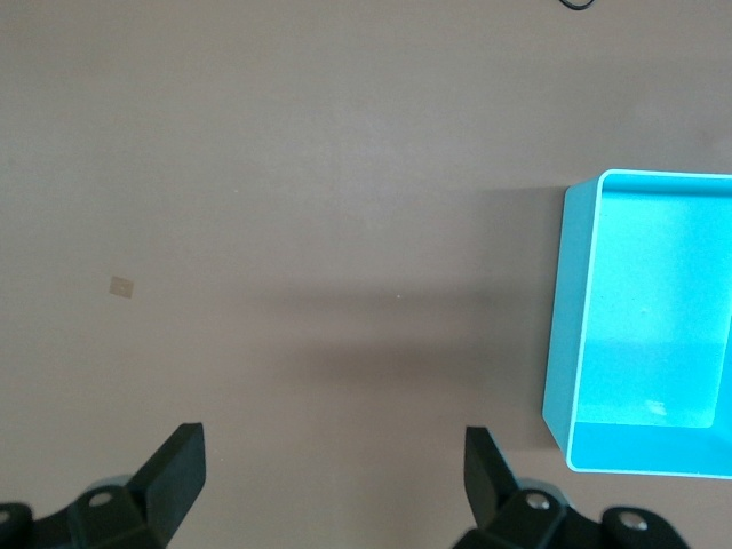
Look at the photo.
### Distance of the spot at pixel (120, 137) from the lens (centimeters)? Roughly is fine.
53 cm from the camera.

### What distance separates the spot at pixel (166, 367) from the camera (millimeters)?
It's 573 mm away.

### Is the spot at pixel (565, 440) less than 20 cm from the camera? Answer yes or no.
No

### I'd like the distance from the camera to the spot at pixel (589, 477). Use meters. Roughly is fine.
0.58 m.

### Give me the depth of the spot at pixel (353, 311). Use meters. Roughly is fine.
0.56 m, roughly.

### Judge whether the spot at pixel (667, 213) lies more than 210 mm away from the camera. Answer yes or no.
Yes

